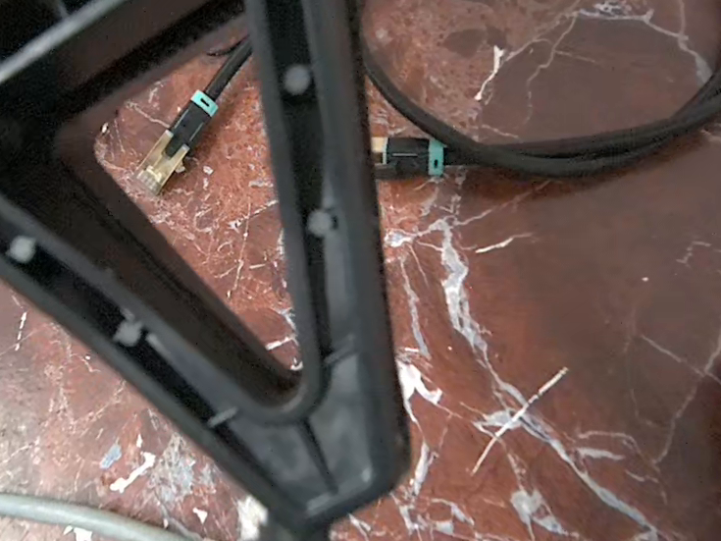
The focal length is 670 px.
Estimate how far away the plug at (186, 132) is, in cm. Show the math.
Physical size ~ 4.2 cm
Endpoints: (145, 185), (213, 99)
Apparent size = sqrt((213 - 145)**2 + (185 - 99)**2) = 110 px
Distance from the camera = focal length * physical size / apparent size = 670 * 4.2 / 110 = 25.6 cm
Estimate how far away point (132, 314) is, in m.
0.08
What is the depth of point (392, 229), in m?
0.25
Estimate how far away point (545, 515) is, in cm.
19.5
